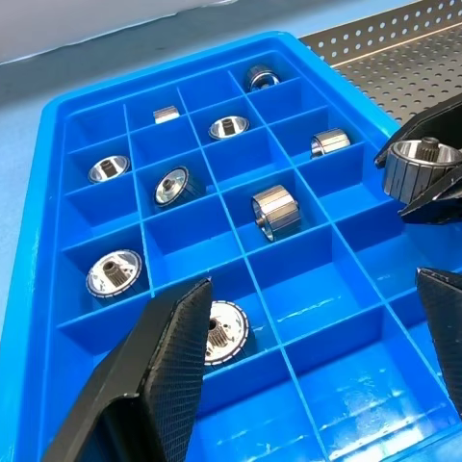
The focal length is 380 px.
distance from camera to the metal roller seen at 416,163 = 0.16 metres
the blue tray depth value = 0.19 metres
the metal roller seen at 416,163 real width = 0.03 metres
